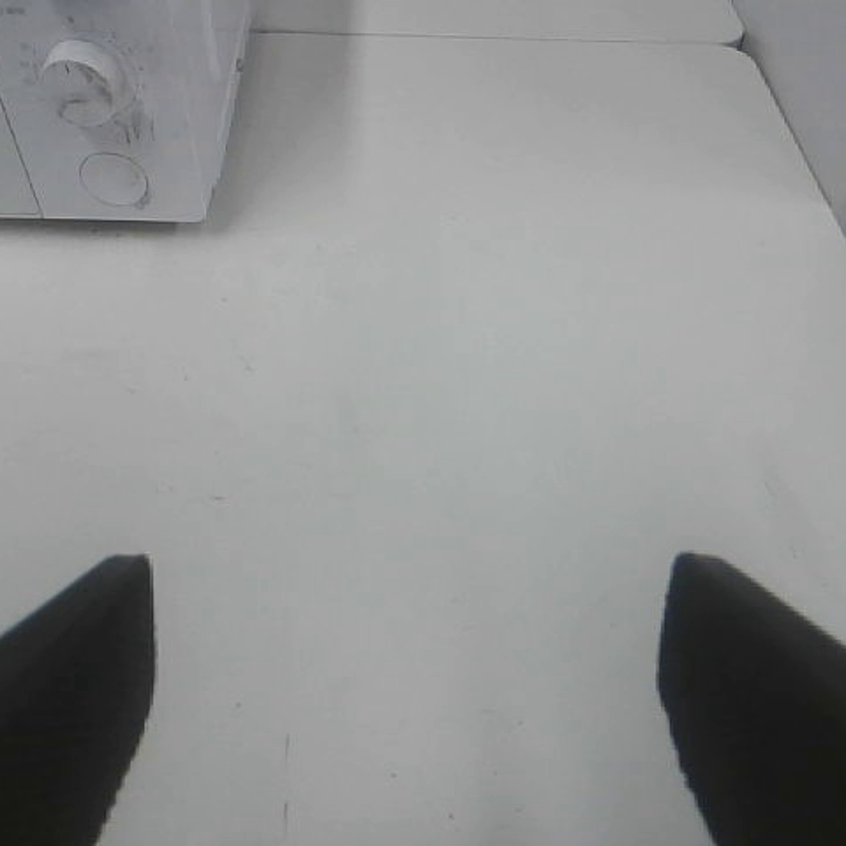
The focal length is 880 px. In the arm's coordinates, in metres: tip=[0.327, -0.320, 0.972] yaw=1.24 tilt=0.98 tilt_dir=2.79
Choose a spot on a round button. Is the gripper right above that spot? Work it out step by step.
Round button: at (113, 177)
Where the gripper would land: below the image
Offset right in the image ≈ -0.149 m
Offset up in the image ≈ 0.334 m
Image right, in the arm's axes = (cos(yaw), sin(yaw)) = (cos(1.24), sin(1.24)) = (0.325, 0.946)
Image up, in the arm's axes = (-sin(yaw), cos(yaw)) = (-0.946, 0.325)
Move = offset right · image right + offset up · image up = -0.149 · (0.325, 0.946) + 0.334 · (-0.946, 0.325) = (-0.364, -0.032) m
Goal = tip + move = (0.327, -0.320) + (-0.364, -0.032) = (-0.037, -0.352) m
Distance to move = √((-0.364)² + (-0.032)²) = 0.365 m
Lined up (within 0.02 m)? 0.365 ≥ 0.02, so no
